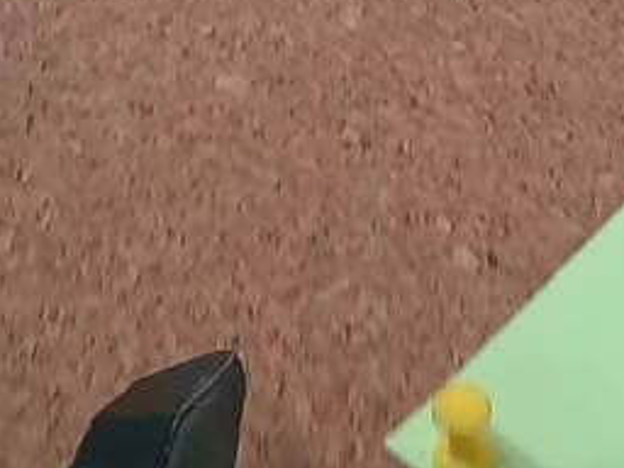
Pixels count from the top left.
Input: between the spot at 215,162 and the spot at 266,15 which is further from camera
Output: the spot at 266,15
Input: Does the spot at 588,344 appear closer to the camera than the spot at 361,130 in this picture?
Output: yes
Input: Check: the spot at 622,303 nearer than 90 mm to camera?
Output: no
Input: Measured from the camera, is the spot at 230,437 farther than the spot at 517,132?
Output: no
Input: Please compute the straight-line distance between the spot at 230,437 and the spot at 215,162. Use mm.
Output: 60 mm
